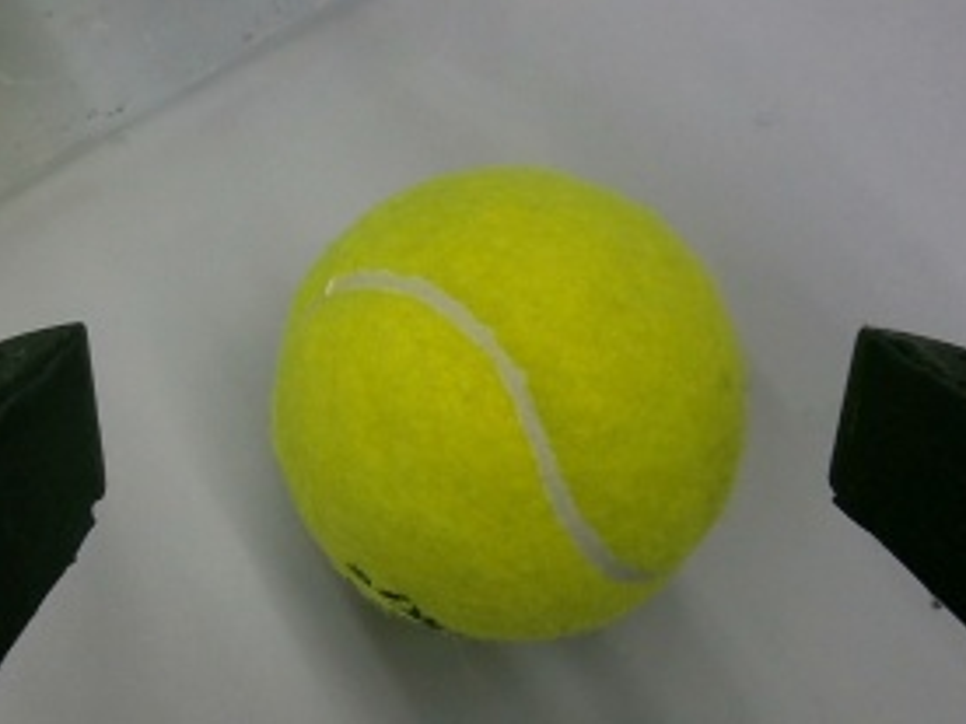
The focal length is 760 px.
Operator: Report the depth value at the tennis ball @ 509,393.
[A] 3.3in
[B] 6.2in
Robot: A
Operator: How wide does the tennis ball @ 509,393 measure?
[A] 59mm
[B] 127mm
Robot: A
